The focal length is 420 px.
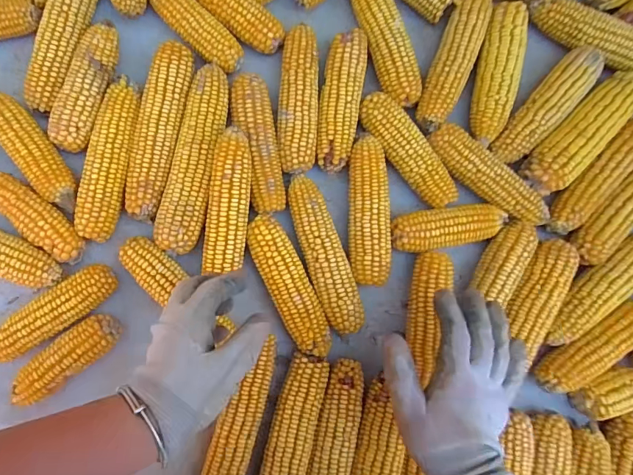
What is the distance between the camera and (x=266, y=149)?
1.493ft

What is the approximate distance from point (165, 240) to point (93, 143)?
0.13 m

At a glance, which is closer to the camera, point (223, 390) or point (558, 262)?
point (223, 390)

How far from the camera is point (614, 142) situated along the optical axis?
555 mm

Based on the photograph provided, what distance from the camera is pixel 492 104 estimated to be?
52.2 cm

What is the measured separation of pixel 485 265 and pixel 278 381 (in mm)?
267

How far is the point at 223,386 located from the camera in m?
0.30

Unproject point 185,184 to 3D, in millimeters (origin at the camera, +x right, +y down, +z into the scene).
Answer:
(-138, -56, 427)

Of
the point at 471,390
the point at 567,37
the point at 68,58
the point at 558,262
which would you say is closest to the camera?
the point at 471,390

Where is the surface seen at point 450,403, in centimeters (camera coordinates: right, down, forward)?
(10.2, 13.1, 36.0)

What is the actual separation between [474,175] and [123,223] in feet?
1.33

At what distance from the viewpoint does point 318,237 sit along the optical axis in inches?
18.20

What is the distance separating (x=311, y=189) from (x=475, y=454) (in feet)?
0.91

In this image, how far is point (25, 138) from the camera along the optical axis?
401 millimetres

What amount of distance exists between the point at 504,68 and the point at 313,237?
300mm

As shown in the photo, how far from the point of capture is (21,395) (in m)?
0.39

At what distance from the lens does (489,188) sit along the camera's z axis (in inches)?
20.35

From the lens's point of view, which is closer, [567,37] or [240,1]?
[240,1]

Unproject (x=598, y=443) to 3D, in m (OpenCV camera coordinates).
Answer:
(0.302, 0.224, 0.524)

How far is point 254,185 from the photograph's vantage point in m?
0.45

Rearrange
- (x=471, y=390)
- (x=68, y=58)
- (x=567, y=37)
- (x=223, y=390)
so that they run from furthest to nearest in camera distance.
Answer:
(x=567, y=37) → (x=68, y=58) → (x=471, y=390) → (x=223, y=390)

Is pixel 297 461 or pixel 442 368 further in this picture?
pixel 297 461

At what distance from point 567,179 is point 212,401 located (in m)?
0.46
